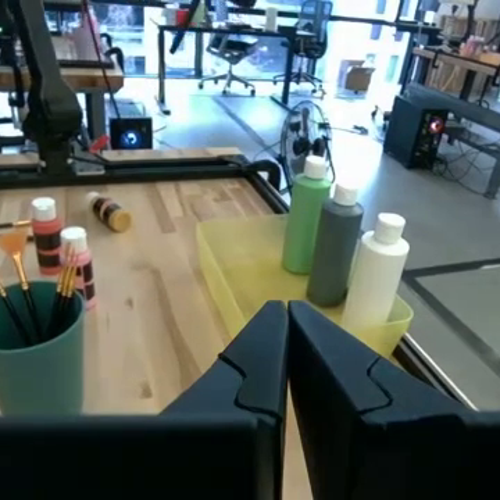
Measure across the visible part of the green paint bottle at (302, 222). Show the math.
Actual span ≈ 16.8 cm
Edge pixels: (290, 272), (318, 157)
Span in the image = √((318 − 290)² + (272 − 157)²) = 118 px
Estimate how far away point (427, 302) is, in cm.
206.3
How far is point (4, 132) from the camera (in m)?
2.86
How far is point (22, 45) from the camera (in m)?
0.74
